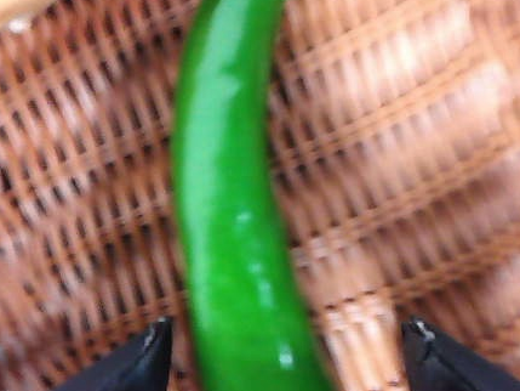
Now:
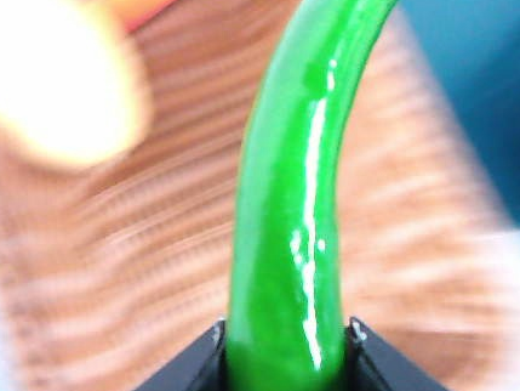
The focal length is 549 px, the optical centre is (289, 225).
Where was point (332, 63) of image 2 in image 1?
moved
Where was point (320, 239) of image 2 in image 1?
moved
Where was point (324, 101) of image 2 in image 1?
moved
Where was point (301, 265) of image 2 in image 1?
moved
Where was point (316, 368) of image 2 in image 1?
moved
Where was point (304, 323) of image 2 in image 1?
moved
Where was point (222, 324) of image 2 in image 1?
moved
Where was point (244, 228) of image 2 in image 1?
moved
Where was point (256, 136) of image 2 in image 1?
moved
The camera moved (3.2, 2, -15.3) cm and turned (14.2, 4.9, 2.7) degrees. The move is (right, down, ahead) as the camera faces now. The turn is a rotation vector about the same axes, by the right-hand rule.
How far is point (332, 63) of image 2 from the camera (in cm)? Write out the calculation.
In image 1: it moved, so can't triangulate
Estimated depth ≈ 10.9 cm
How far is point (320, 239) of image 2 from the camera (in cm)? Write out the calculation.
In image 1: it moved, so can't triangulate
Estimated depth ≈ 10.4 cm
